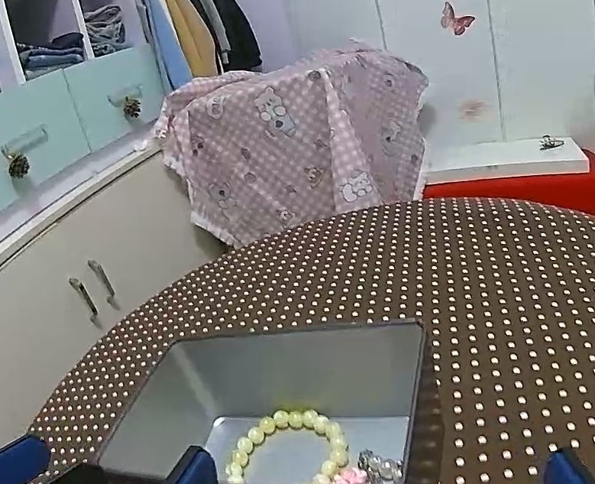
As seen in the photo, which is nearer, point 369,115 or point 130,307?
point 130,307

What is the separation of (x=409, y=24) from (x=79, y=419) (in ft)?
5.400

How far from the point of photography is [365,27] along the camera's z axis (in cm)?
161.8

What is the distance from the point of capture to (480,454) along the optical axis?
20.1 cm

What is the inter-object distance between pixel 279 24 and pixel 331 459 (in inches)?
66.29

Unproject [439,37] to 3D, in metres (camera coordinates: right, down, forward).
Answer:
(0.477, -0.761, 1.553)

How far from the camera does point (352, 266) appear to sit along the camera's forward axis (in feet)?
1.343

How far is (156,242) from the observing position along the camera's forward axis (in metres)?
1.150

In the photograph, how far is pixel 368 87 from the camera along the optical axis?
1.288 meters

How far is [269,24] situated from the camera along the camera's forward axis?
163.3 cm

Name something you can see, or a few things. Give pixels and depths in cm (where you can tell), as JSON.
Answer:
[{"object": "pale green bead bracelet", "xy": [289, 441]}, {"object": "round polka-dotted counter", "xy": [572, 319], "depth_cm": 26.4}]

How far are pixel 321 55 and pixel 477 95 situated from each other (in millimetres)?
586

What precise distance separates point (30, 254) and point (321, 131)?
0.692 metres

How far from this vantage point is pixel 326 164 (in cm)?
113.8

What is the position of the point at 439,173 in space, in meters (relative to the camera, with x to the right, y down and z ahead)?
(0.457, -0.236, 1.497)

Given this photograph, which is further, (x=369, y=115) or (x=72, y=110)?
(x=369, y=115)

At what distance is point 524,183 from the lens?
1.365 meters

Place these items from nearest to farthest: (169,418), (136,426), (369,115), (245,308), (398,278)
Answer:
(136,426) < (169,418) < (398,278) < (245,308) < (369,115)
